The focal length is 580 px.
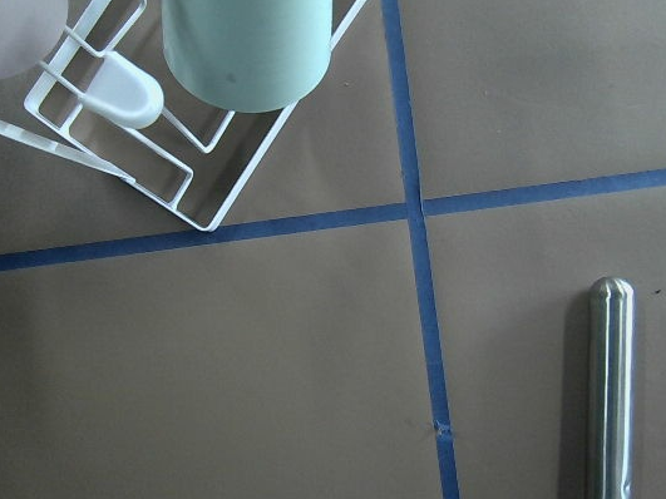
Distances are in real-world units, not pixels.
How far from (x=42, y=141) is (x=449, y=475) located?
28.4 cm

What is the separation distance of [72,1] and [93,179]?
10.6cm

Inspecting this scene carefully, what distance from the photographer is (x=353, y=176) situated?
348 millimetres

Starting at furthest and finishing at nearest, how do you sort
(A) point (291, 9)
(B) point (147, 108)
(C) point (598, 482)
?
1. (C) point (598, 482)
2. (A) point (291, 9)
3. (B) point (147, 108)

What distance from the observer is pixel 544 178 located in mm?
345

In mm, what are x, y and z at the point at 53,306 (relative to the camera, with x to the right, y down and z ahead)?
(-169, 35, 352)

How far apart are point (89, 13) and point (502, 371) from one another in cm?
31.8

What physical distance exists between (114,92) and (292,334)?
19.1 centimetres

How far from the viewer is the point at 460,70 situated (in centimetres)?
34.7

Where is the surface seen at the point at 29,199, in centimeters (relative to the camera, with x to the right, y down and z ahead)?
(-18.3, -3.0, 35.4)

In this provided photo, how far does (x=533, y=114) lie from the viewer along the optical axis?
1.134ft

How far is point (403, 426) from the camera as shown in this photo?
1.134ft

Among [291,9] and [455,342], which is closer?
[291,9]

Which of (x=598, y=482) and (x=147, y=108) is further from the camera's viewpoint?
(x=598, y=482)

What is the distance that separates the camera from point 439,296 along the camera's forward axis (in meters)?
0.35

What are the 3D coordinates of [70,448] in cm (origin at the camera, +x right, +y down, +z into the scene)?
(-15.9, 12.1, 35.1)

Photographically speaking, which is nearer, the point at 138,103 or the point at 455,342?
the point at 138,103

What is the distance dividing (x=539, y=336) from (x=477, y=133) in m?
0.13

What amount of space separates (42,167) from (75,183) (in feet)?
0.07

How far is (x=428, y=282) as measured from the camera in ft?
1.14

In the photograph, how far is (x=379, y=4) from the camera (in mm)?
349

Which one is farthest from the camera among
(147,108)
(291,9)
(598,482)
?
(598,482)

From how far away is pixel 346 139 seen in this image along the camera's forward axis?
349 mm
